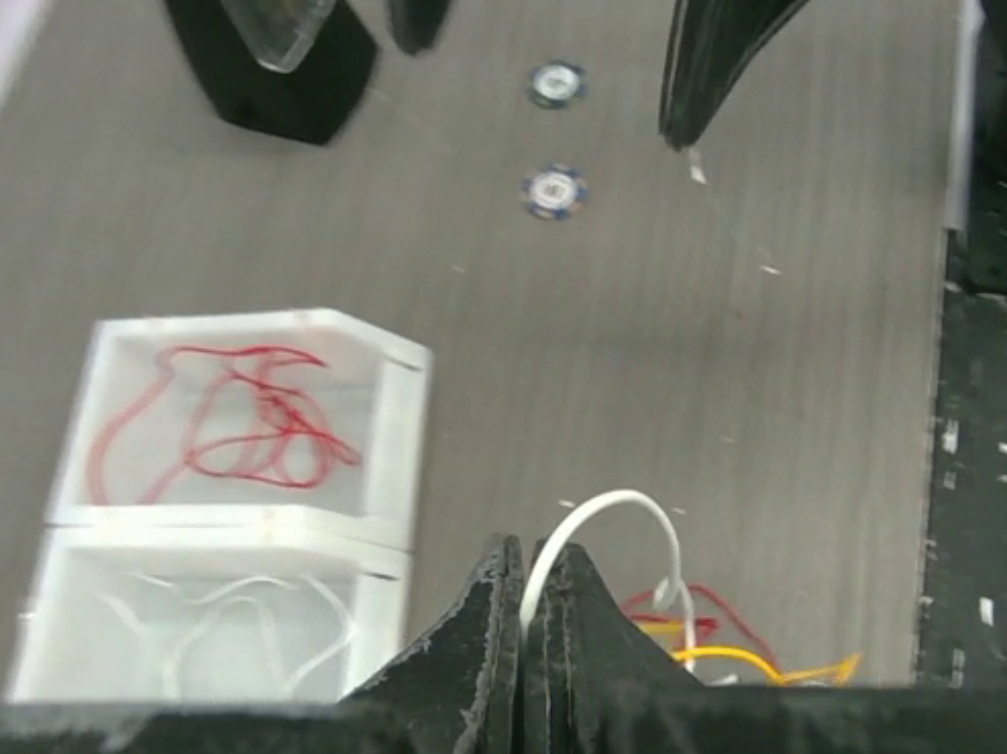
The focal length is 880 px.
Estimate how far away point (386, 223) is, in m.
0.587
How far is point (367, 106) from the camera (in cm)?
62.4
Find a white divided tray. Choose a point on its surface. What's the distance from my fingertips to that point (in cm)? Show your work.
Where the fingertips would meet: pixel (535, 553), depth: about 14.9 cm
White divided tray: pixel (184, 614), depth: about 51.0 cm
Forward = object depth - fingertip depth = 51.0 - 14.9 = 36.1 cm
Right of the fingertips: about -21.2 cm
Down from the fingertips: about 8.1 cm
Straight-line distance = sqrt(forward^2 + right^2 + down^2) = sqrt(36.1^2 + (-21.2)^2 + 8.1^2) = 42.6 cm
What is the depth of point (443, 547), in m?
0.501
